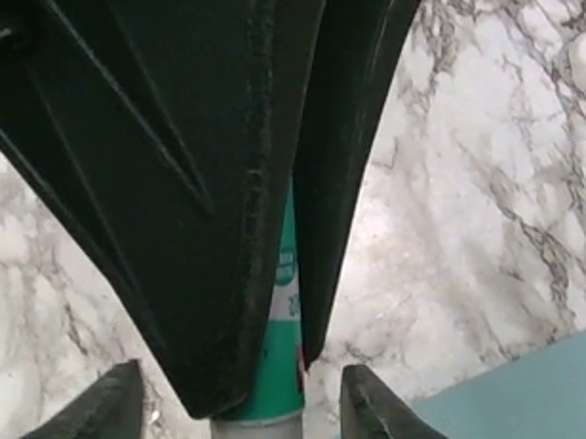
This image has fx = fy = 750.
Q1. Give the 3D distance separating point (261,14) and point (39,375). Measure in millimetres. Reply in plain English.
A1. Straight-line distance, point (261,14) to point (39,375): 322 mm.

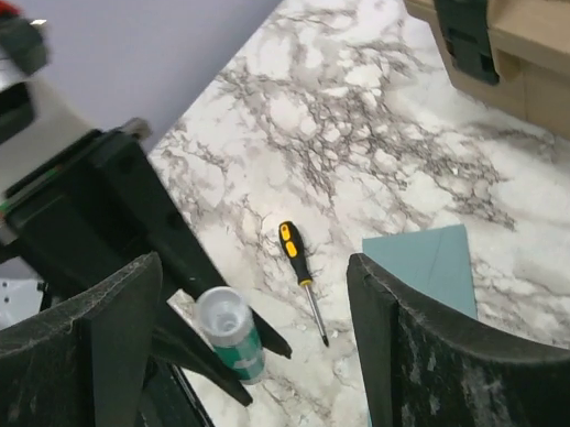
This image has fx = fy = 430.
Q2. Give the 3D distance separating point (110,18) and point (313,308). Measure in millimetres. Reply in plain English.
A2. Straight-line distance, point (110,18) to point (313,308): 540 mm.

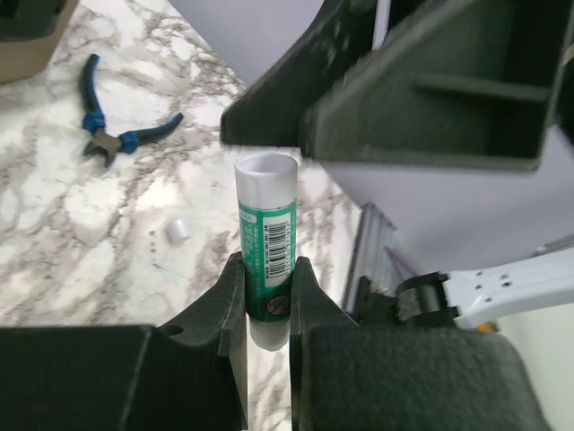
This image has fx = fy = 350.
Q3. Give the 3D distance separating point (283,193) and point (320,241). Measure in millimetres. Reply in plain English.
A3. Straight-line distance, point (283,193) to point (320,241): 473 mm.

